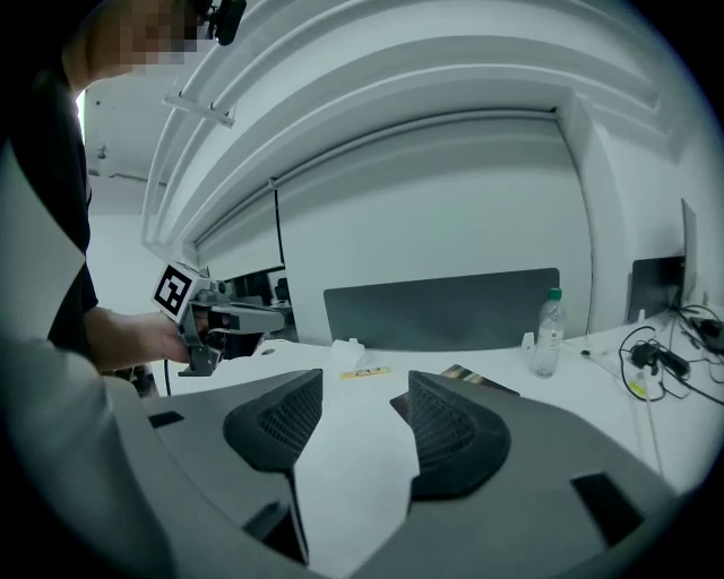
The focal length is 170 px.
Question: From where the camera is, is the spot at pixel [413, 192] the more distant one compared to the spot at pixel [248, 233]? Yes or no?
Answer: no

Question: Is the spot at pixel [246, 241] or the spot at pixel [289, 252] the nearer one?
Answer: In this photo, of the spot at pixel [246, 241] and the spot at pixel [289, 252], the one closer to the camera is the spot at pixel [289, 252].

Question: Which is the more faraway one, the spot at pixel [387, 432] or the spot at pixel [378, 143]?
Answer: Ranking the spot at pixel [387, 432] and the spot at pixel [378, 143] by depth, the farther comes out as the spot at pixel [378, 143].

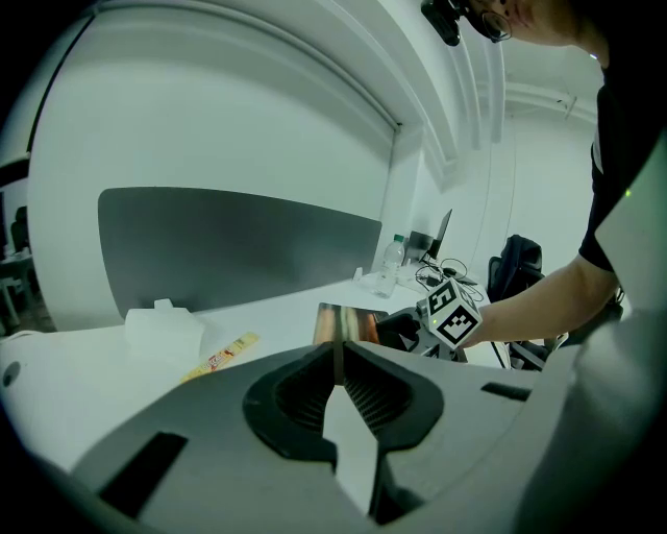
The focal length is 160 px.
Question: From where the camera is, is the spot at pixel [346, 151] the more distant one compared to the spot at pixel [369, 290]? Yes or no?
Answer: yes

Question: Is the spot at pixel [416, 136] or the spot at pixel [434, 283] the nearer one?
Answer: In this photo, of the spot at pixel [416, 136] and the spot at pixel [434, 283], the one closer to the camera is the spot at pixel [434, 283].

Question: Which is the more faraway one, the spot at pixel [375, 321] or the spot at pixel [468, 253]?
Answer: Ranking the spot at pixel [375, 321] and the spot at pixel [468, 253] by depth, the farther comes out as the spot at pixel [468, 253].

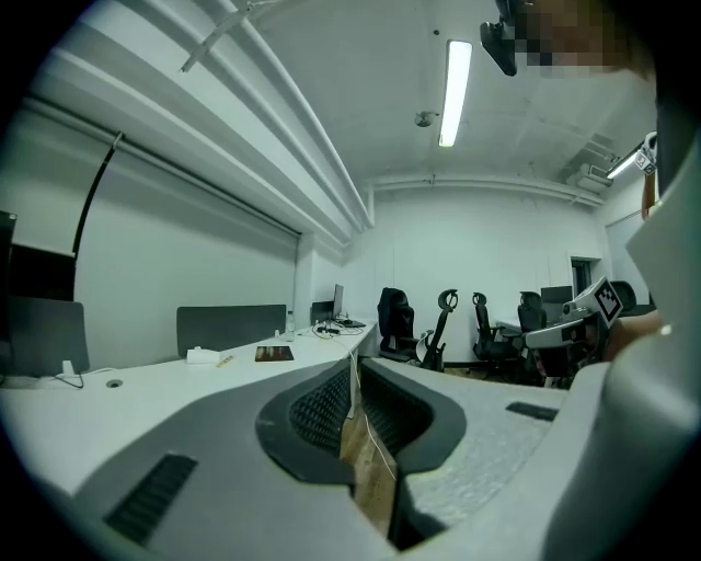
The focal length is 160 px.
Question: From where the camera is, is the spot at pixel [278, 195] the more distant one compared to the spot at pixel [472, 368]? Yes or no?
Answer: no

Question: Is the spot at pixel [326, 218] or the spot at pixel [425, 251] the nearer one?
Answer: In this photo, of the spot at pixel [326, 218] and the spot at pixel [425, 251], the one closer to the camera is the spot at pixel [326, 218].

